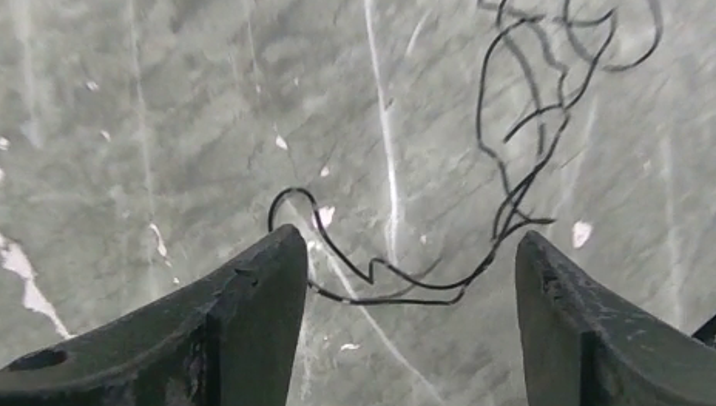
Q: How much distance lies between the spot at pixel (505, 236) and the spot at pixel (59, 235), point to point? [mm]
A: Around 150 mm
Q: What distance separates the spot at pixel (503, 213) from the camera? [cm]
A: Around 25.1 cm
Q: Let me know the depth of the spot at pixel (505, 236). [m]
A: Around 0.252 m
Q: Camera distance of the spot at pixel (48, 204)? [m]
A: Around 0.206 m
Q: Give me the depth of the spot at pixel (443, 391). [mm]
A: Around 250 mm
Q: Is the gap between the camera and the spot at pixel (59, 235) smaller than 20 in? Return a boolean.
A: True
